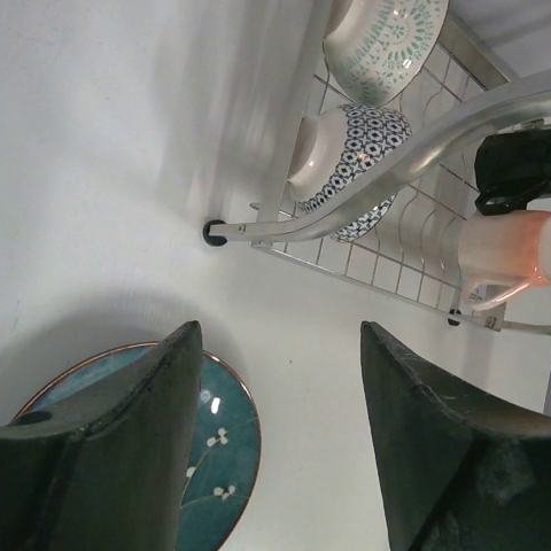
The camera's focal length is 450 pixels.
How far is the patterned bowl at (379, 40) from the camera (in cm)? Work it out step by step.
True size ≈ 8.1 cm
Opposite edges: (325, 53), (428, 53)
Size in pixels = 428 - 325 = 103 px
Depth = focal length * true size / size in pixels = 450 * 8.1 / 103 = 35.4 cm
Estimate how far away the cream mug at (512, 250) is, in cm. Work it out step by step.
True size ≈ 8.9 cm
Opposite edges: (510, 213), (516, 293)
Size in pixels = sqrt((516 - 510)^2 + (293 - 213)^2) = 80 px
Depth = focal length * true size / size in pixels = 450 * 8.9 / 80 = 50.1 cm
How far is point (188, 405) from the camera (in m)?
0.125
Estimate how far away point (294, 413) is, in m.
0.466
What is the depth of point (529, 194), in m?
0.497
